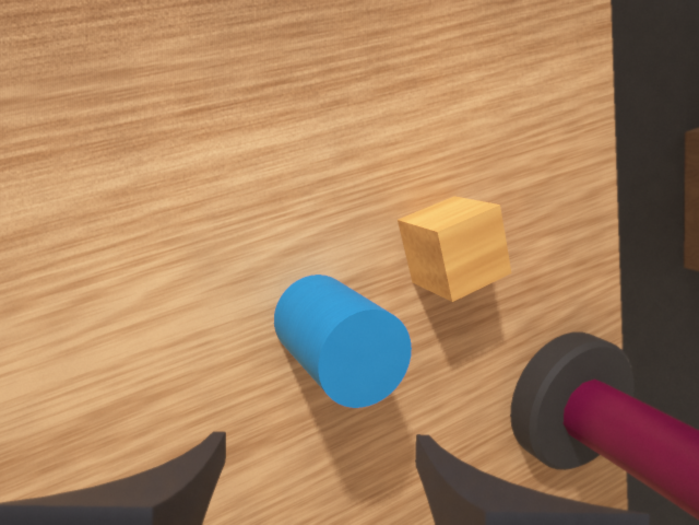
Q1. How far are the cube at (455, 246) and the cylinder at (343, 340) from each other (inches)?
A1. 3.0

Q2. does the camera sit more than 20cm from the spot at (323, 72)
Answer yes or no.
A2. Yes.

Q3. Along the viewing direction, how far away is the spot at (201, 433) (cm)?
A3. 26.5

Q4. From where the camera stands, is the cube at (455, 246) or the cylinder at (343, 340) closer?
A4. cylinder

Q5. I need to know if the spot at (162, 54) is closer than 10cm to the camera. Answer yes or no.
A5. No.

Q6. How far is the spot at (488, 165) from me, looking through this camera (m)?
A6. 0.303

